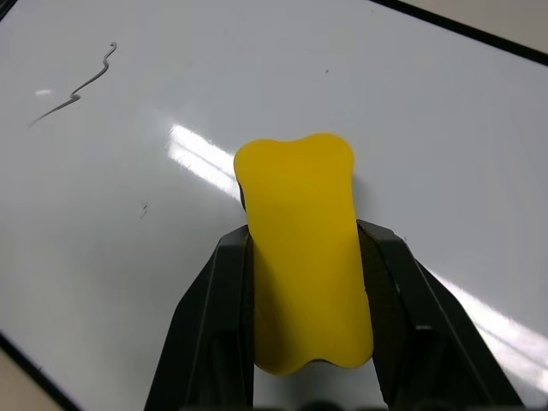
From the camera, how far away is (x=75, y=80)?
0.520 feet

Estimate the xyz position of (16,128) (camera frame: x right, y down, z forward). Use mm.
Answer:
(-119, -36, 156)

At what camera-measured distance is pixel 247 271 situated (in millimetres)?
77

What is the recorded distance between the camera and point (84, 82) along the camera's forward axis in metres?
0.157

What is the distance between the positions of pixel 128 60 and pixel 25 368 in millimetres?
136

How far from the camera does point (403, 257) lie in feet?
0.241

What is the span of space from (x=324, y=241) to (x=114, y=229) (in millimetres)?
92

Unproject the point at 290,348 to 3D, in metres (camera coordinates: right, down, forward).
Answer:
(0.005, 0.035, 0.082)

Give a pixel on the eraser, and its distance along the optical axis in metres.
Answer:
[304,249], 0.088 metres

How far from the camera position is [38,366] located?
0.414 feet

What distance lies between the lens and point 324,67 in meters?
0.142

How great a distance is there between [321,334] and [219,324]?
0.102 feet

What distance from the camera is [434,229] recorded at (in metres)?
0.122

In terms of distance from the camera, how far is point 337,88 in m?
0.139

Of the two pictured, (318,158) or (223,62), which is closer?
(318,158)

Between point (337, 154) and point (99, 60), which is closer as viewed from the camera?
point (337, 154)

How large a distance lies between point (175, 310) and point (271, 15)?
0.452 ft

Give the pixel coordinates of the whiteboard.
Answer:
(256, 76)

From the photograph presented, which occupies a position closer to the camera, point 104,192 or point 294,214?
point 294,214
